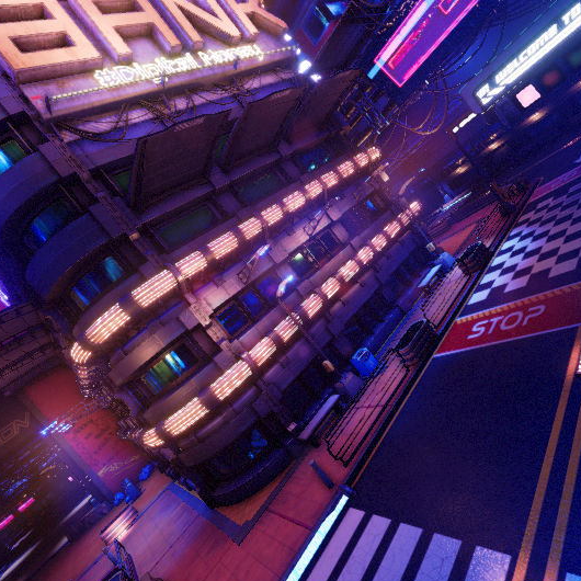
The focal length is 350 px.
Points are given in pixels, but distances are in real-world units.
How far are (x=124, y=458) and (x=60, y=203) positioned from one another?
2602 centimetres

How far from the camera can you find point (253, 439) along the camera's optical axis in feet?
49.9

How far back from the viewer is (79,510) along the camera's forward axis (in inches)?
1627

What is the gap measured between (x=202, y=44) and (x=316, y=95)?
6298 mm

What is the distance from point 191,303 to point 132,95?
964cm

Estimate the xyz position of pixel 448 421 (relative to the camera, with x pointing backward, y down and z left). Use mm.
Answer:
(-10334, 3918, -4757)

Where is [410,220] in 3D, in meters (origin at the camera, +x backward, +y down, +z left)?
(-23.06, -4.64, -8.04)

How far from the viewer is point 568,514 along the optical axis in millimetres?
6058

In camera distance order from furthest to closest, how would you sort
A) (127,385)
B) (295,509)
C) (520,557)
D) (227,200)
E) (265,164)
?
(265,164) > (227,200) > (127,385) > (295,509) > (520,557)

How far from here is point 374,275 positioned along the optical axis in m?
20.4

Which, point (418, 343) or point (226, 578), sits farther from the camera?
point (418, 343)

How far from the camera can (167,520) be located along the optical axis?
1908 cm

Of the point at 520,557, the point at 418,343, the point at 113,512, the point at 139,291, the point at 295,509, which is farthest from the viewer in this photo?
the point at 113,512

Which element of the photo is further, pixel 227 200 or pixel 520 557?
pixel 227 200

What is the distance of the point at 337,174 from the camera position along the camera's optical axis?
807 inches

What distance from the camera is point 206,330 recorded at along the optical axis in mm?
14707

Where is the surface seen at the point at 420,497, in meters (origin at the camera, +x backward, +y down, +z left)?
(-8.70, 5.18, -3.27)

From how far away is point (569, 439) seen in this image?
721 centimetres

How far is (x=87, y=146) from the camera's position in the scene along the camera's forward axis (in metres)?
15.1

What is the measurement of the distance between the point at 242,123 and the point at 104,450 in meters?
30.4

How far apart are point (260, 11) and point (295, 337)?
19230mm

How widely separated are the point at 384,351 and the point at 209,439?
9341 mm

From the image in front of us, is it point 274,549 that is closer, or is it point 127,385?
point 274,549
